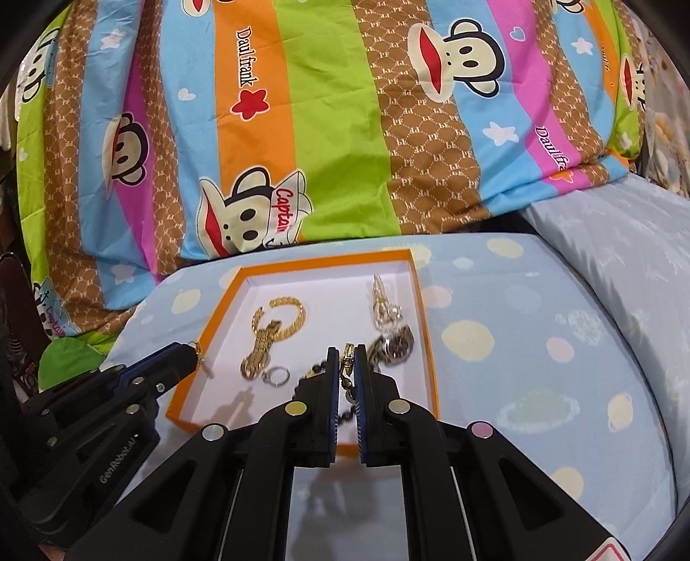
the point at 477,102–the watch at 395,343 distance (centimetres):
44.2
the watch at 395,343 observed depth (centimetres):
20.9
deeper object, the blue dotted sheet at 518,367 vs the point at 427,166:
point at 427,166
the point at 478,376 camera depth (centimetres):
18.5
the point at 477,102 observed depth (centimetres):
34.4
